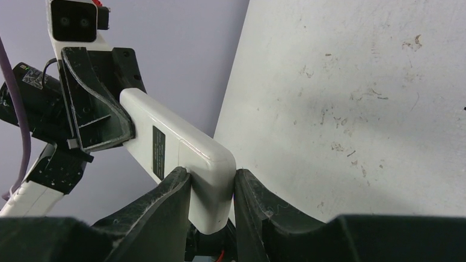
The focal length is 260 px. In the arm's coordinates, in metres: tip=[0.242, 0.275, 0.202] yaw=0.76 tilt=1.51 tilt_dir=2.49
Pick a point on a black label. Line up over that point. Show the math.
Black label: pixel (159, 137)
Spot straight below the gripper: (432, 208)
Gap right in the image ≈ -0.021 m
Gap up in the image ≈ 0.028 m
Image right, in the arm's axes = (cos(yaw), sin(yaw)) = (cos(0.76), sin(0.76)) = (0.725, 0.689)
Image up, in the arm's axes = (-sin(yaw), cos(yaw)) = (-0.689, 0.725)
Move = gap right · image right + gap up · image up = -0.021 · (0.725, 0.689) + 0.028 · (-0.689, 0.725) = (-0.035, 0.006) m
Target = tip + move = (0.242, 0.275) + (-0.035, 0.006) = (0.207, 0.281) m
Length of the move = √((-0.035)² + 0.006²) = 0.036 m
Lined up before the move (within 0.02 m)? 0.036 ≥ 0.02, so no
